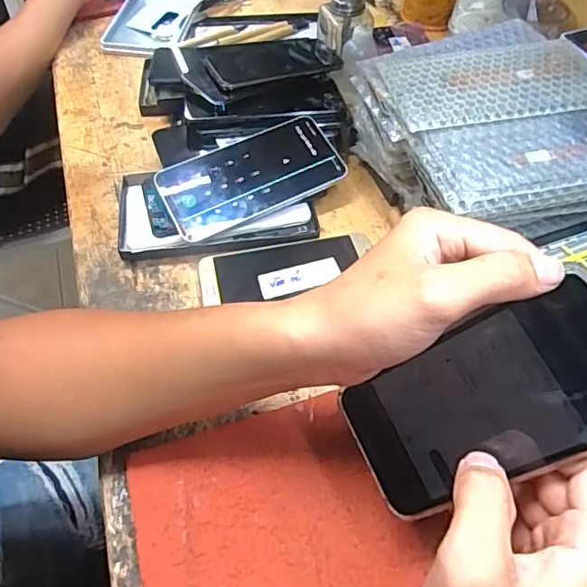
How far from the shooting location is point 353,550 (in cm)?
33.1

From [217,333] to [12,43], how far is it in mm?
492

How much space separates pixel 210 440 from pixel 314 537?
0.085 m

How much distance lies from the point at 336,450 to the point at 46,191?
1.938 feet

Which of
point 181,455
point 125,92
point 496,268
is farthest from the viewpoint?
point 125,92

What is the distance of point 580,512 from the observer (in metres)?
0.242

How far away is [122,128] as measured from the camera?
1.733 ft

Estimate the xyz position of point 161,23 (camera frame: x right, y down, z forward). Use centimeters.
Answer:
(-17.2, -35.3, 62.2)

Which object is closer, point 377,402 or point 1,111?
point 377,402

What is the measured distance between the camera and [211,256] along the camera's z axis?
0.437 m

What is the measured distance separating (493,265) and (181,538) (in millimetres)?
238

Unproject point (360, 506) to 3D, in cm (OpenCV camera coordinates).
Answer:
(4.0, 12.6, 34.3)

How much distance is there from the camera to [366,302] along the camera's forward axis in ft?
0.822

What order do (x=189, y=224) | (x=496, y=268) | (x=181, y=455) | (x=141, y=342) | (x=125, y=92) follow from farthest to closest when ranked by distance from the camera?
(x=125, y=92)
(x=189, y=224)
(x=181, y=455)
(x=141, y=342)
(x=496, y=268)

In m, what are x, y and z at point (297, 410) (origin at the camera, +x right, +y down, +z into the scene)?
(0.001, 0.077, 0.374)

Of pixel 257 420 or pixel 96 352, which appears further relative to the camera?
pixel 257 420

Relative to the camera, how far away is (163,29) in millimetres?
620

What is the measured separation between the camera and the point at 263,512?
338mm

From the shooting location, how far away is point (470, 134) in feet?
1.224

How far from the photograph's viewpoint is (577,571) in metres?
0.225

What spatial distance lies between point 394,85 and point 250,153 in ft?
0.458

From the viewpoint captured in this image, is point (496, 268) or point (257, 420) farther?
point (257, 420)

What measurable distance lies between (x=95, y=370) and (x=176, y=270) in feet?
0.480
